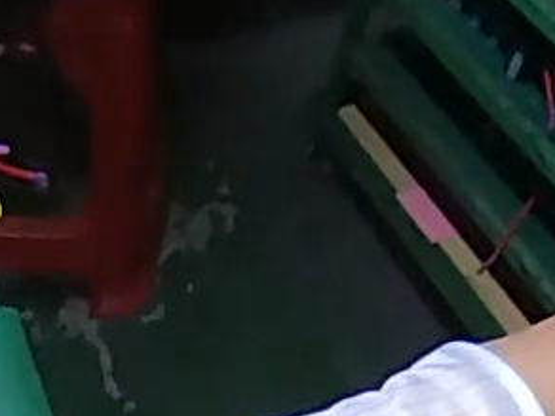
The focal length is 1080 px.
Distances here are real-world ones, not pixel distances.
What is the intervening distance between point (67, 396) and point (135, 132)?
354 mm

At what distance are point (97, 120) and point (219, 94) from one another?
0.20 metres

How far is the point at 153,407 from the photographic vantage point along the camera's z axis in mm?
1249

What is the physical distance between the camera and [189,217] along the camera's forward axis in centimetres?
144.4

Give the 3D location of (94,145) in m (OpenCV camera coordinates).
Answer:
(-0.230, -0.079, 1.338)

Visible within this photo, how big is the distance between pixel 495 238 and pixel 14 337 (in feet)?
2.90

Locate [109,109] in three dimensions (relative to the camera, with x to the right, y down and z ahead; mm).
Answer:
(-203, -120, 1292)

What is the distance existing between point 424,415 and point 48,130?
0.92 metres

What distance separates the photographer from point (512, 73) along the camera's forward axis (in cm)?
124.7

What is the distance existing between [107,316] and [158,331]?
67 millimetres

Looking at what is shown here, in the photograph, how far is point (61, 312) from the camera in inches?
50.59

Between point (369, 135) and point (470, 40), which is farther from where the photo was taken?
point (369, 135)

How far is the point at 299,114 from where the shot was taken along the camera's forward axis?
150.6cm

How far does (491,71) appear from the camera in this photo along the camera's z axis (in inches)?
49.82

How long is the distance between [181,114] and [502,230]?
43.0 centimetres

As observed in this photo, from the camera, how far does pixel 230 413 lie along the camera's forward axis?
1.27 m

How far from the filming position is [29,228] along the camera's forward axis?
1.21 m

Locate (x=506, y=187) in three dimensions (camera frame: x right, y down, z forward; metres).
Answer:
(0.247, -0.022, 1.246)

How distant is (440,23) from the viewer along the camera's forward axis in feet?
4.32
